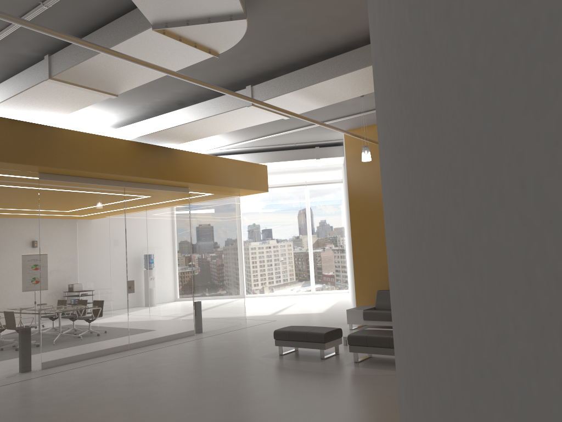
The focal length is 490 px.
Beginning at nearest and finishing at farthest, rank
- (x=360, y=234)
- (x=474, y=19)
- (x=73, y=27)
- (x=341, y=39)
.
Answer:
(x=474, y=19) → (x=73, y=27) → (x=341, y=39) → (x=360, y=234)

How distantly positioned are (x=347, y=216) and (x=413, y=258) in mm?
11976

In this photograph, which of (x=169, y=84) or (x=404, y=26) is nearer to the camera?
(x=404, y=26)

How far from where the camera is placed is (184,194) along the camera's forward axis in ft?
35.9

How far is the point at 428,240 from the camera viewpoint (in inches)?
71.7

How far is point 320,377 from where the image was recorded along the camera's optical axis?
6.48 meters

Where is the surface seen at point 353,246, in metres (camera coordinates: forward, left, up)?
(11.38, -1.70, -0.83)

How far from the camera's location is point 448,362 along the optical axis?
161 cm

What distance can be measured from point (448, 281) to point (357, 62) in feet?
18.1

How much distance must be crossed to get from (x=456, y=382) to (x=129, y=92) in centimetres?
772

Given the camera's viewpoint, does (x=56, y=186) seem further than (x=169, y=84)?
Yes

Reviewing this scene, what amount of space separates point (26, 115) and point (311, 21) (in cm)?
488

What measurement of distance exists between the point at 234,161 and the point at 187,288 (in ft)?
10.4

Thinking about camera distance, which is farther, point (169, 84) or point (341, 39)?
point (169, 84)

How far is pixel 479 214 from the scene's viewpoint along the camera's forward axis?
1153 mm

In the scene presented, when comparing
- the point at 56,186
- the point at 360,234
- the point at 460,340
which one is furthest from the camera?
the point at 360,234

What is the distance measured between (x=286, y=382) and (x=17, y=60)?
5.65 meters

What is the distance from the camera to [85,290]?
8778mm

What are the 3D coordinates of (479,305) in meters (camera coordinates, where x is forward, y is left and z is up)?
(1.21, -0.49, -0.23)

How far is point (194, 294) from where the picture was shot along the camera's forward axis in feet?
35.6

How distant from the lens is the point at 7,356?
7616mm

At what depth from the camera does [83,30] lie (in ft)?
19.4

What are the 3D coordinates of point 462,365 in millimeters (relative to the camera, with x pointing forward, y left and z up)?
(1424, -531, -450)
